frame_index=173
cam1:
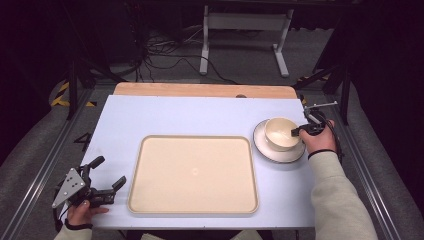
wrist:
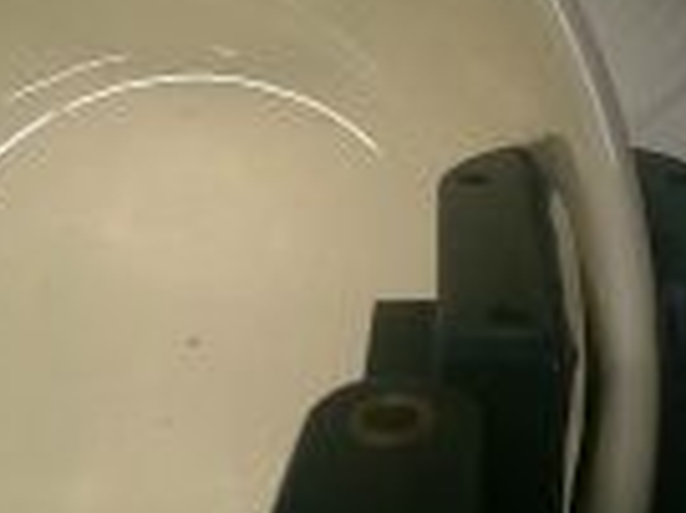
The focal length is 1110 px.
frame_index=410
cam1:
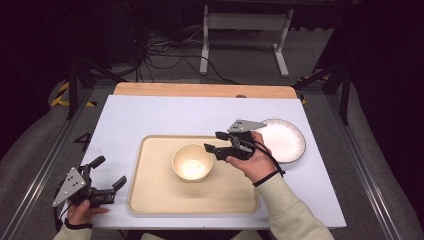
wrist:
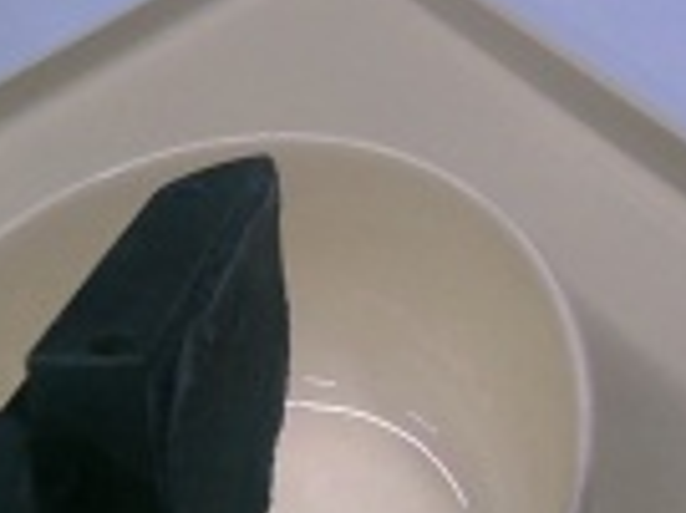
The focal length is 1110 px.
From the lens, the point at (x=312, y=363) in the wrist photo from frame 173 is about 14.1 cm away.
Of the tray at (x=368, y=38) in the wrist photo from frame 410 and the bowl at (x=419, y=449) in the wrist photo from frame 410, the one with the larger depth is the tray.
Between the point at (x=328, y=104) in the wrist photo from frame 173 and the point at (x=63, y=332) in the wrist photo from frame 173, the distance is 4.4 cm.
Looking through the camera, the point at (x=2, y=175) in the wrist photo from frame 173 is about 14.8 cm away.
